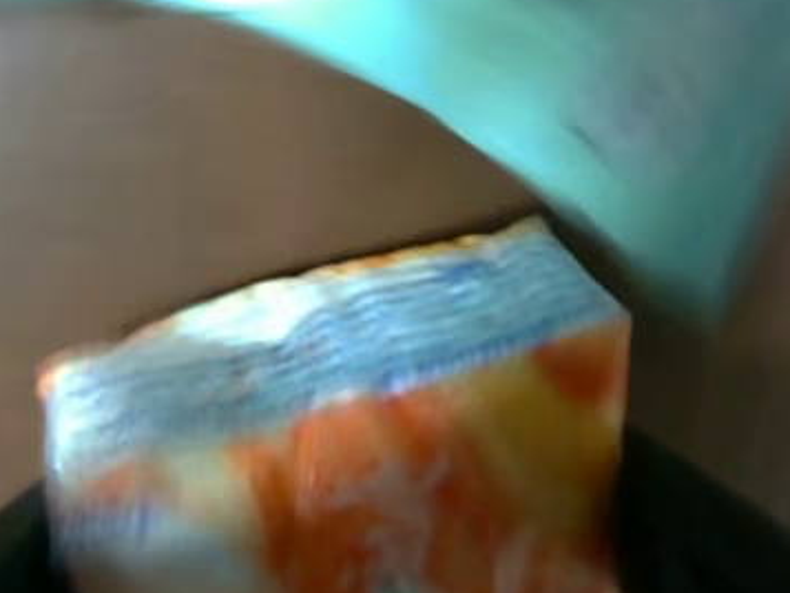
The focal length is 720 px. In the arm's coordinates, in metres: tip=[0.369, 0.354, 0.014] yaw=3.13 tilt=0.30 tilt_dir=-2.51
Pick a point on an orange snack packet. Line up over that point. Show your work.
Orange snack packet: pixel (335, 448)
Where the gripper would land: (339, 501)
Error right in the image ≈ -0.003 m
Error up in the image ≈ 0.015 m
Image right, in the arm's axes = (cos(yaw), sin(yaw)) = (cos(3.13), sin(3.13)) = (-1.000, 0.012)
Image up, in the arm's axes = (-sin(yaw), cos(yaw)) = (-0.012, -1.000)
Move = error right · image right + error up · image up = -0.003 · (-1.000, 0.012) + 0.015 · (-0.012, -1.000) = (0.003, -0.015) m
New position = tip + move = (0.369, 0.354) + (0.003, -0.015) = (0.372, 0.339) m
Distance to move = √(0.003² + (-0.015)²) = 0.015 m
Lined up before the move (within 0.02 m)? 0.015 < 0.02, so yes
